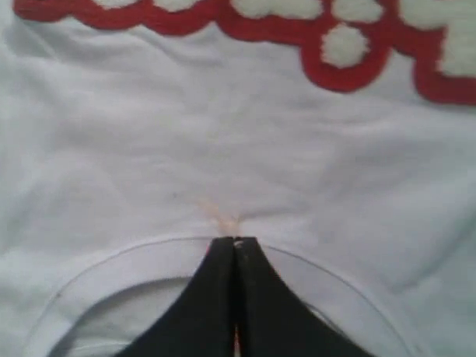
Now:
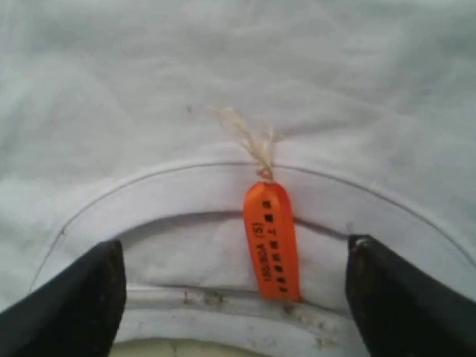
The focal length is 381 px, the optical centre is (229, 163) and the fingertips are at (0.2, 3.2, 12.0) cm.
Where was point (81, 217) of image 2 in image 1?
[76, 282]
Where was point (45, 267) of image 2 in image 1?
[41, 326]
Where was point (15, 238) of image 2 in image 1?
[15, 301]
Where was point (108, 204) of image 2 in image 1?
[100, 271]
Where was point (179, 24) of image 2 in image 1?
[173, 132]
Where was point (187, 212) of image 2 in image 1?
[166, 277]
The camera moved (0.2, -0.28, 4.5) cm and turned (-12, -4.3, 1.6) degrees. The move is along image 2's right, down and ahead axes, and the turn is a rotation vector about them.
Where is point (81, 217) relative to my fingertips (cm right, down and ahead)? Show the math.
In image 1: (76, 282)
Lens distortion: small
Corrected for the turn = (76, 282) rotated by (12, 4.3, -1.6) degrees = (116, 200)
Shift in x = 116 - 81 = 35 px
Pixels from centre = 116 - 229 = -113 px
Depth = (focal length * move right - pixels from centre * move ahead) / shift = (381 * 0.2 - (-113) * 4.5) / 35 = (76.2 - (-508.5)) / 35 = 584.7 / 35 = 16.7 cm
Right of the camera = (x - centre x) * depth / focal length = (81 - 229) * 16.7 / 381 = -6.5 cm
Down from the camera = (y - centre y) * depth / focal length = (217 - 163) * 16.7 / 381 = 2.4 cm
Offset = (right, down, depth) - fingertips = (-6.5, 2.4, 16.7) - (0.2, 3.2, 12.0) = (-6.7, -0.8, 4.7) cm
Between the fingers? no
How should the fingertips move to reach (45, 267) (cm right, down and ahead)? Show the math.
In image 1: (41, 326)
Lens distortion: small
Corrected for the turn = (41, 326) rotated by (12, 4.3, -1.6) degrees = (89, 239)
Shift in x = 89 - 45 = 44 px
Pixels from centre = 89 - 229 = -140 px
Depth = (focal length * move right - pixels from centre * move ahead) / shift = (381 * 0.2 - (-140) * 4.5) / 44 = (76.2 - (-630)) / 44 = 706.2 / 44 = 16.1 cm
Right of the camera = (x - centre x) * depth / focal length = (45 - 229) * 16.1 / 381 = -7.8 cm
Down from the camera = (y - centre y) * depth / focal length = (267 - 163) * 16.1 / 381 = 4.4 cm
Offset = (right, down, depth) - fingertips = (-7.8, 4.4, 16.1) - (0.2, 3.2, 12.0) = (-8.0, 1.2, 4.1) cm
Between the fingers? no
